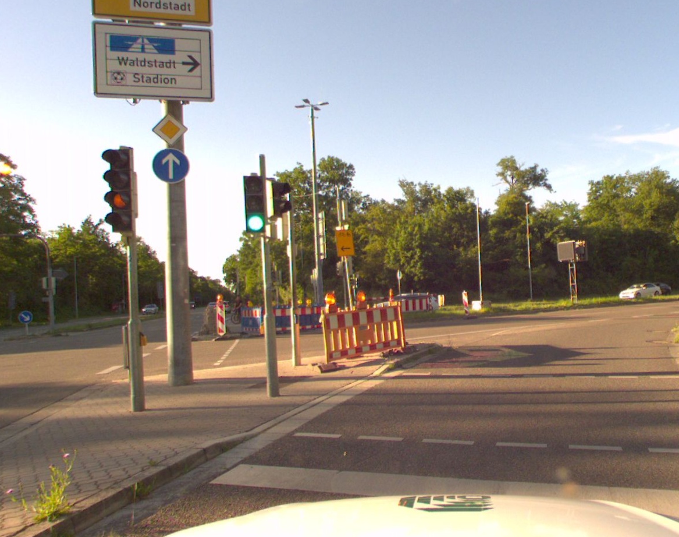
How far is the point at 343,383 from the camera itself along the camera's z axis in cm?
895

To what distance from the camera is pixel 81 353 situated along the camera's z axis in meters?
19.0

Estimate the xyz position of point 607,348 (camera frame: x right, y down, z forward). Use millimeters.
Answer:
(6113, 1788, 11886)

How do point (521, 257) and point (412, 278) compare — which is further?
point (521, 257)

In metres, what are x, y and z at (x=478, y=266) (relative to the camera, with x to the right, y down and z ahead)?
(15.16, -0.20, 58.30)

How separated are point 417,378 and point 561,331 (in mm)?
9355

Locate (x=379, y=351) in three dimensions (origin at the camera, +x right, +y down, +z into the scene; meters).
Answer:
(1.02, 1.87, 12.85)

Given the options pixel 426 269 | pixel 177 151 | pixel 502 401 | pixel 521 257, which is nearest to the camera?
pixel 502 401

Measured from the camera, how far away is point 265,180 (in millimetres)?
8678

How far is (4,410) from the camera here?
8.99 m

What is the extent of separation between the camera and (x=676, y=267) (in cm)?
6702

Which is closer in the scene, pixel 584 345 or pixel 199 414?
pixel 199 414

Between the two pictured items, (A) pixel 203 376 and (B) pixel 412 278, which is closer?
(A) pixel 203 376

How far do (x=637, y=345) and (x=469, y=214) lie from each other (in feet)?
181

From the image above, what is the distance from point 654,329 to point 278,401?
13390mm

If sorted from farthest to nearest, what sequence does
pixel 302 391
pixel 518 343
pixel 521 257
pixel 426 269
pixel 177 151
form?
pixel 521 257 > pixel 426 269 > pixel 518 343 > pixel 177 151 > pixel 302 391

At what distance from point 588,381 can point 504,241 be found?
6020cm

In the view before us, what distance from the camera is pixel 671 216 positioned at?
68362mm

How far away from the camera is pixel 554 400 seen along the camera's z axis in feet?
22.9

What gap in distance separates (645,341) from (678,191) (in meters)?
68.7

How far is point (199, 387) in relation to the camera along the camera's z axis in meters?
9.91

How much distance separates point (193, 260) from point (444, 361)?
16.5 ft

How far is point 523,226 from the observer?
6420 cm
